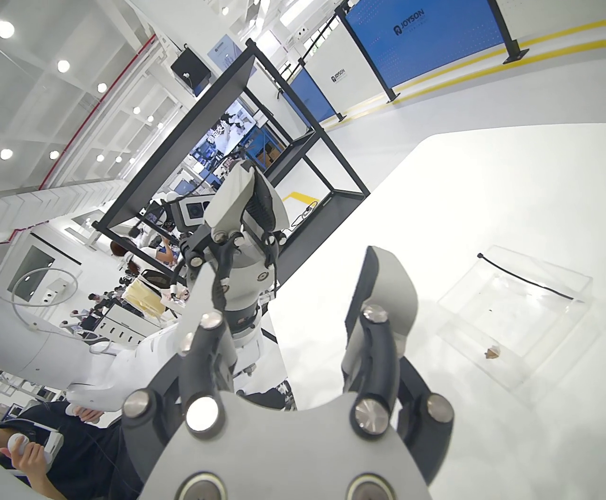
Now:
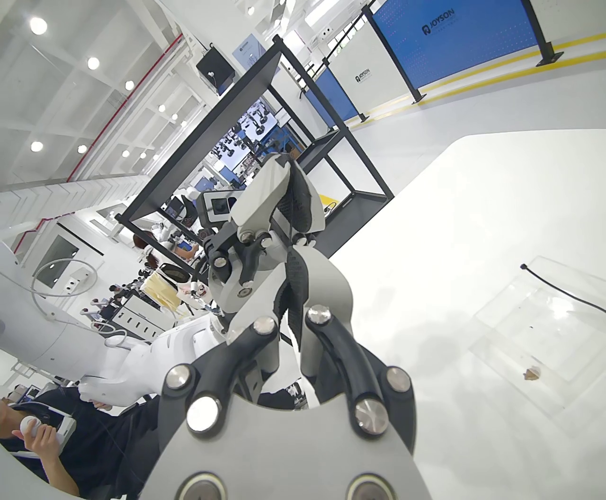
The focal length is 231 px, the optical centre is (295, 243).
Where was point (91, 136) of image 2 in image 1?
[63, 141]
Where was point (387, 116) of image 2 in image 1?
[363, 115]
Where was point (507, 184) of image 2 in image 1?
[469, 180]
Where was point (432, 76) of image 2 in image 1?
[405, 76]
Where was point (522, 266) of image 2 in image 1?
[479, 255]
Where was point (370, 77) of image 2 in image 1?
[345, 77]
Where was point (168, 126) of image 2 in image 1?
[144, 128]
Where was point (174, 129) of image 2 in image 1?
[151, 131]
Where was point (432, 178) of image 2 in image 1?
[403, 176]
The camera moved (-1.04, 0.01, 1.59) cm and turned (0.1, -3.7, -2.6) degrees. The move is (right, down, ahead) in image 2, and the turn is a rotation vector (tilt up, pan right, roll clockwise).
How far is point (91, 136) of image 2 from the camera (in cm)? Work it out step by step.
In image 1: (63, 141)
Lens distortion: too large to triangulate
Depth ≈ 340.0 cm
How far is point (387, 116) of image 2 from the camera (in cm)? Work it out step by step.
In image 1: (363, 115)
Lens distortion: small
With the camera's turn undone = (363, 115) rotated by (-0.1, 3.7, 2.6) degrees = (385, 116)
Shift in x = 385 − 387 = -2 px, too small to triangulate
Depth ≈ 321.4 cm
